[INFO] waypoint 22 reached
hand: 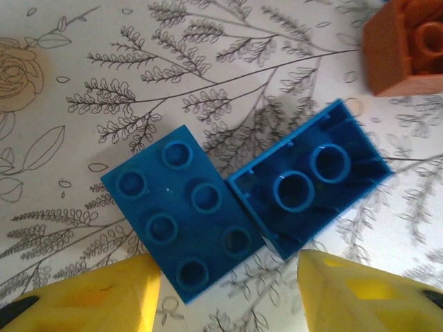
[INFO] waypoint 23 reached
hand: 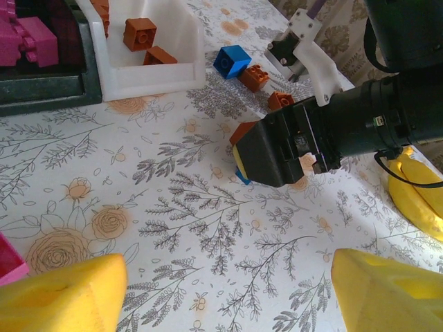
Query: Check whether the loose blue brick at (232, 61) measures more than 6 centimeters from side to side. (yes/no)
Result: no
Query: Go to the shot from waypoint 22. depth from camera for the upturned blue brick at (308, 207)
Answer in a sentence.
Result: Its depth is about 9.4 centimeters.
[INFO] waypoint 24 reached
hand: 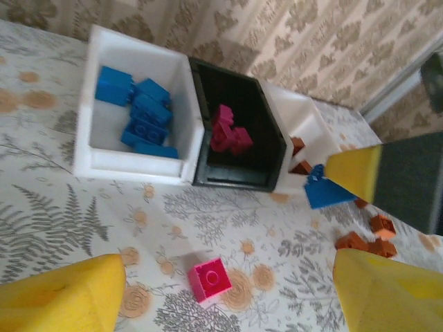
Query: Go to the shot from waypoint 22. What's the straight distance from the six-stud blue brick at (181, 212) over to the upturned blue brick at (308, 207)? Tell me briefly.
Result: roughly 4.4 centimeters
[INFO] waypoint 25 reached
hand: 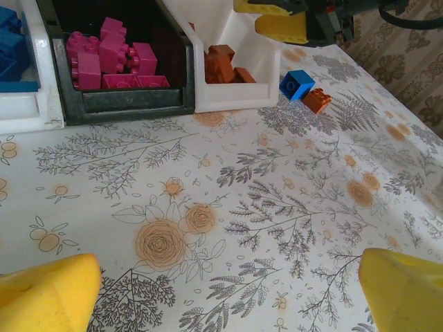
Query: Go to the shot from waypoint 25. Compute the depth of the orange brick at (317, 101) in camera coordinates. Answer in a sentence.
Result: The camera is 41.4 centimeters from the orange brick at (317, 101).
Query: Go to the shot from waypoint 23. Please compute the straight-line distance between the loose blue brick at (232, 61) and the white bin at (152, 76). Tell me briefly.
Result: Approximately 14.1 centimeters.
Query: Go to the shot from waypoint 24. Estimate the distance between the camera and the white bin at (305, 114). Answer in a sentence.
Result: It's roughly 48.5 centimeters from the lens.
